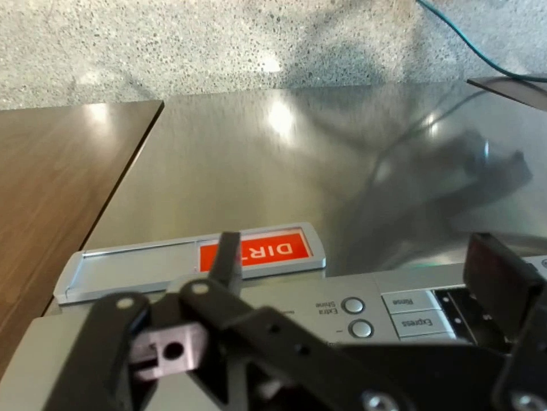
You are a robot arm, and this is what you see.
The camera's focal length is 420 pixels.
**What depth does the camera see point 481,165 at (cm)? Answer in JSON.**
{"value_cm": 45.9}

**Distance of point 23,189 from the lens (cm)? Answer in JSON.**
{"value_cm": 46.1}

**Report the depth value at point 484,255. (Unit: cm) Answer in JSON.**
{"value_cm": 14.7}

**Estimate depth: point 152,233. (Unit: cm) Answer in JSON.**
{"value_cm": 34.7}

**I want the one farther from the camera, point 186,383 or point 94,24. Answer in JSON.**
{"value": "point 94,24"}

**From point 94,24, how far is point 186,383 (cm)? Answer in JSON.**
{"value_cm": 81.2}

**Report the point-to-point distance between point 481,165 and point 23,189. (Unit: cm) Answer in JSON.**
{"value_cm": 50.5}

**What distance separates point 484,255 from point 482,170 (cm)? Answer in JSON.**
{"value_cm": 33.8}

